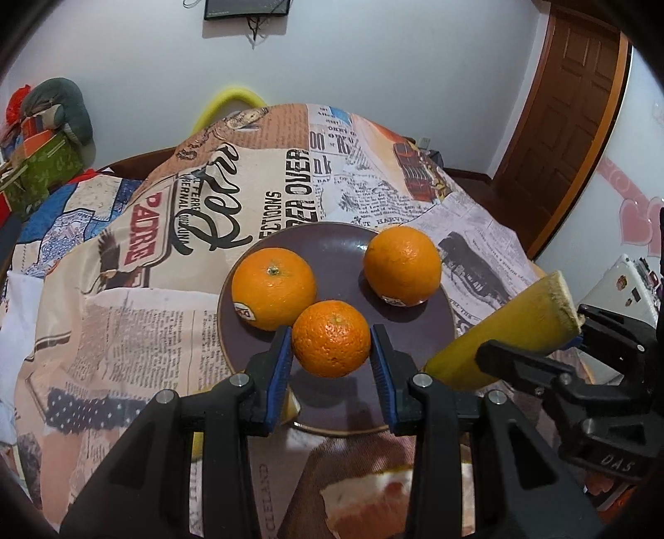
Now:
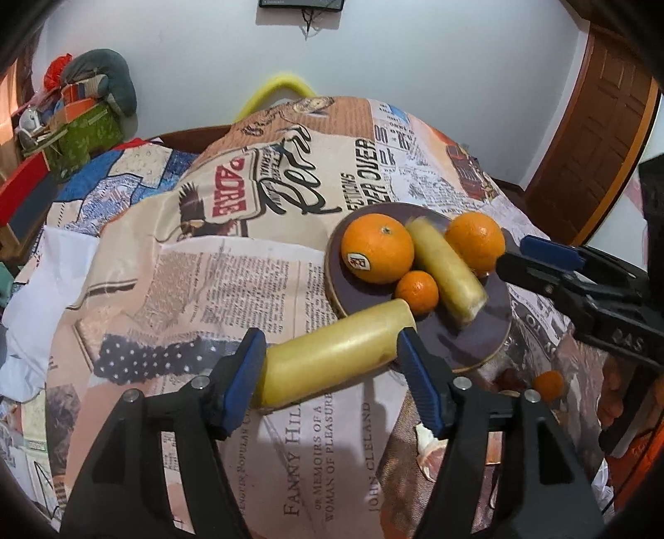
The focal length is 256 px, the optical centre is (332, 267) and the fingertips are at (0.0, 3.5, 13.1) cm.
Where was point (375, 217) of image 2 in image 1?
[265, 253]
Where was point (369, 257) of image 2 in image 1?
[251, 307]
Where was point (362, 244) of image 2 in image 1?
[244, 292]
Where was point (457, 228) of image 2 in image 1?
[374, 251]
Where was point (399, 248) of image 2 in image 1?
[290, 290]
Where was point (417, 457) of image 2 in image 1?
[325, 520]
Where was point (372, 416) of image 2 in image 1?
[271, 477]
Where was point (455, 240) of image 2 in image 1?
[372, 266]
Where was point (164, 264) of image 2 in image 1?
[89, 317]
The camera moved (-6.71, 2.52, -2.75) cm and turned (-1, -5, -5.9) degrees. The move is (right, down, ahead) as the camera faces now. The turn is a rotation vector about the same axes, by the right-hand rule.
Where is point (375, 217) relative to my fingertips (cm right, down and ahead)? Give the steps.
Match in image 1: (265, 253)
Lens distortion: small
Corrected for the turn = (265, 253) rotated by (1, 5, 5.9) degrees = (290, 243)
Shift in x = 290 - 375 = -85 px
Pixels from centre = 290 - 332 = -42 px
Depth = (focal length × move right - pixels from centre × move ahead) / shift = (256 × (-6.71) - (-42) × (-2.75)) / (-85) = (-1717.76 - 115.5) / (-85) = -1833.26 / (-85) = 21.6 cm
Right of the camera ≈ 3.7 cm
Down from the camera ≈ -4.4 cm
From the fingertips = (right, down, depth) - fingertips = (3.7, -4.4, 21.6) - (0.0, 3.5, 13.1) = (3.7, -7.9, 8.5) cm
If I closed now, would that point be between the fingertips? no
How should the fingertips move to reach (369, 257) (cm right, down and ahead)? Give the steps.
Match in image 1: (251, 307)
Lens distortion: small
Corrected for the turn = (251, 307) rotated by (1, 5, 5.9) degrees = (272, 294)
Shift in x = 272 - 369 = -97 px
Pixels from centre = 272 - 332 = -60 px
Depth = (focal length × move right - pixels from centre × move ahead) / shift = (256 × (-6.71) - (-60) × (-2.75)) / (-97) = (-1717.76 - 165) / (-97) = -1882.76 / (-97) = 19.4 cm
Right of the camera = (x - centre x) × depth / focal length = (369 - 332) × 19.4 / 256 = 2.8 cm
Down from the camera = (y - centre y) × depth / focal length = (257 - 267) × 19.4 / 256 = -0.8 cm
From the fingertips = (right, down, depth) - fingertips = (2.8, -0.8, 19.4) - (0.0, 3.5, 13.1) = (2.8, -4.3, 6.3) cm
If I closed now, would that point be between the fingertips? no
